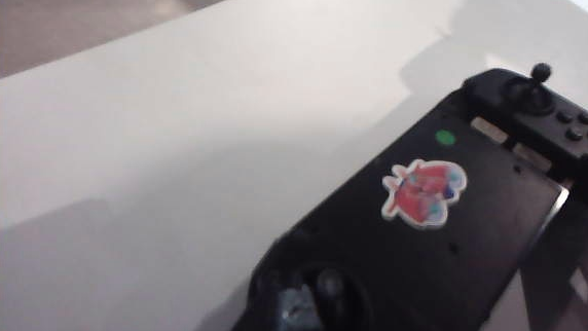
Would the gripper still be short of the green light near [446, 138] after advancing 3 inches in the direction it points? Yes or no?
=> Yes
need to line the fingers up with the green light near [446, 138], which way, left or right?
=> Right
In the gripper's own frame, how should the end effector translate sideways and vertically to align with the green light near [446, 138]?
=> 2.9 inches right and 2.4 inches down
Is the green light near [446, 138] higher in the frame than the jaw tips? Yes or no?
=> Yes
